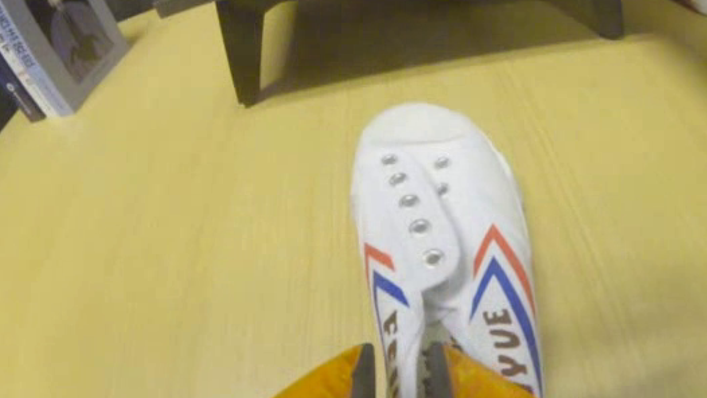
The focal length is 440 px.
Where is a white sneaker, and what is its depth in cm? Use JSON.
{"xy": [444, 245], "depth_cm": 17.8}
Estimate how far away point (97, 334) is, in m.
0.22
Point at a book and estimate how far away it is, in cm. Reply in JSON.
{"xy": [62, 57], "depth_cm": 39.8}
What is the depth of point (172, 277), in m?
0.25
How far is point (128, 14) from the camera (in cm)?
64.3
